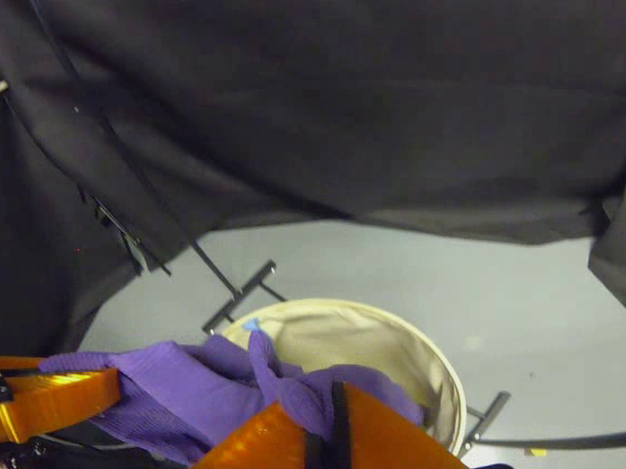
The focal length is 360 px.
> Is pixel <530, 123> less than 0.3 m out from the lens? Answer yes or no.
no
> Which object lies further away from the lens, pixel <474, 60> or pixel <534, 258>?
pixel <534, 258>
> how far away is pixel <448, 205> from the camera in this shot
0.973 m
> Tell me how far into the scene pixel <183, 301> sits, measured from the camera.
1.081 m
